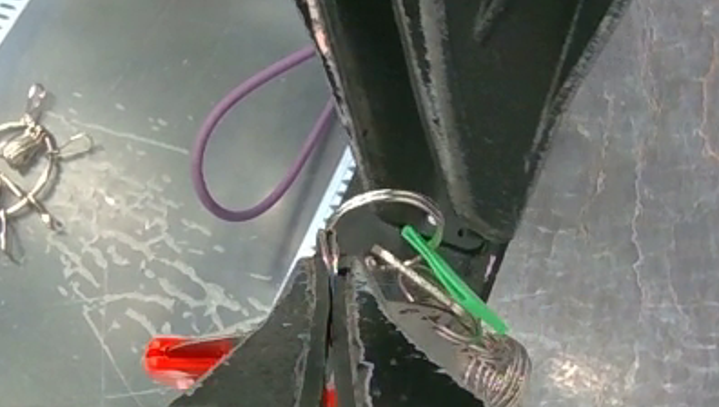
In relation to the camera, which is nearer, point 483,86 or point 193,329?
point 483,86

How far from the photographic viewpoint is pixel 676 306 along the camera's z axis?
1.596ft

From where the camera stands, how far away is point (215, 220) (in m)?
0.563

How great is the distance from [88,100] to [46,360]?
210 millimetres

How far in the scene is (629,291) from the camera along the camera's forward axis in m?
0.495

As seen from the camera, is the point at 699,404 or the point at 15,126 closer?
the point at 699,404

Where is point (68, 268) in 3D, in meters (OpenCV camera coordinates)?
(-0.213, 0.047, 0.569)

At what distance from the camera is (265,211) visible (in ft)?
1.837

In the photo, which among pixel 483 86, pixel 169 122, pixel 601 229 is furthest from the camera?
pixel 169 122

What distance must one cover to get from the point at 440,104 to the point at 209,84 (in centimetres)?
50.3

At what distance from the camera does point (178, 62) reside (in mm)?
626

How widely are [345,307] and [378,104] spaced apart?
0.055 m

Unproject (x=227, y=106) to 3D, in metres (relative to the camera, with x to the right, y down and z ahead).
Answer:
(-0.100, -0.074, 0.590)

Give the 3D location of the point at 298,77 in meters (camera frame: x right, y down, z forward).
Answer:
(-0.047, -0.097, 0.601)

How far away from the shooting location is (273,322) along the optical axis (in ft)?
0.360

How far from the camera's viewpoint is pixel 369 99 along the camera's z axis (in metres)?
0.158

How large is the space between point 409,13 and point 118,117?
52.4 cm

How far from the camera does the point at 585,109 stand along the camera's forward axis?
55.0 centimetres

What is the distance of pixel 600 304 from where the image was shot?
0.494 metres

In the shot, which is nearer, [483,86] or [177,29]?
[483,86]

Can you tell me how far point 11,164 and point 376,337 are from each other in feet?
1.904

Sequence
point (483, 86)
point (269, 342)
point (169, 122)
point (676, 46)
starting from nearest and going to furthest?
point (269, 342), point (483, 86), point (676, 46), point (169, 122)

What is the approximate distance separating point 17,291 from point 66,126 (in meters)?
0.137
